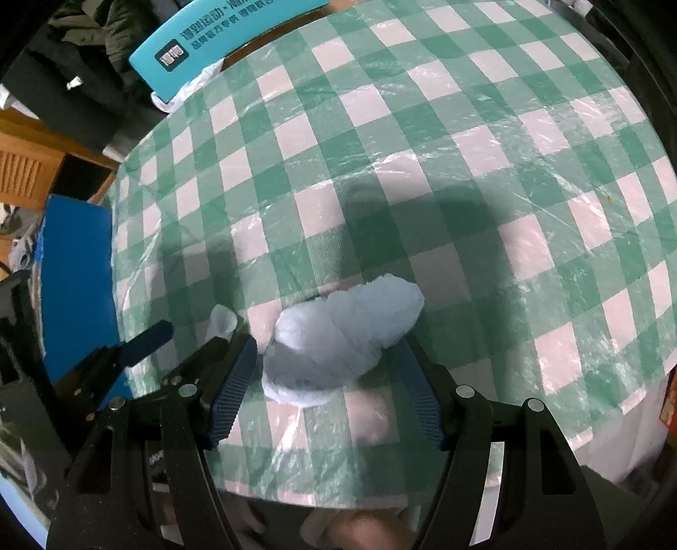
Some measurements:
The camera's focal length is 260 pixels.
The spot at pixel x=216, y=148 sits 211 mm from the camera.
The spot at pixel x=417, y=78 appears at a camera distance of 151 mm.
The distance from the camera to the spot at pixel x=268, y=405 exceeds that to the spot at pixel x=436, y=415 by 97 mm.
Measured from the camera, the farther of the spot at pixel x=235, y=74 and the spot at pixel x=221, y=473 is the spot at pixel x=235, y=74.
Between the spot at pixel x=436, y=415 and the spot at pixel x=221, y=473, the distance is 203 mm.
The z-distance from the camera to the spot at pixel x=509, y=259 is 126 mm.
